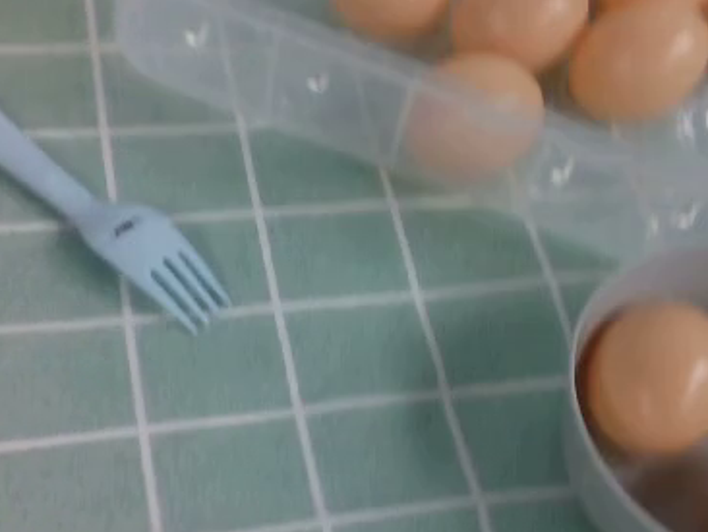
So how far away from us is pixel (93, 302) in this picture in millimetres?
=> 355
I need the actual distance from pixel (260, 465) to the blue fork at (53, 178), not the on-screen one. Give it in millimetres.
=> 113
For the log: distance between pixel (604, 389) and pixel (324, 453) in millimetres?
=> 82
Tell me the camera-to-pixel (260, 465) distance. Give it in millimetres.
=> 332
